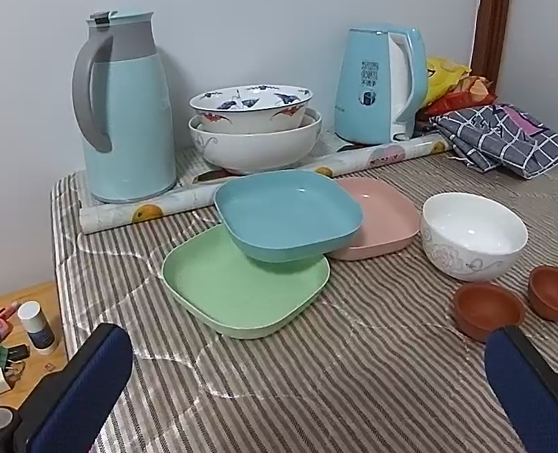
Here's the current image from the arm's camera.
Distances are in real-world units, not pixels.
Measured point to point, the point at 18,394 and the point at 406,321 are 19.6 inches apart.
As far as I can tell, the point at 14,235 is 23.4 inches from the camera.
Straight-line distance, the point at 14,235 to the point at 236,133: 15.9 inches.
The 3D distance between the point at 70,439 and the point at 366,288 comes to 14.7 inches.
Comparing the point at 207,427 and the point at 18,394, the smaller distance from the camera belongs to the point at 207,427.
The distance from the camera to the point at 236,133 comes out to 21.6 inches.
The point at 406,321 appears at a camera distance of 15.1 inches.
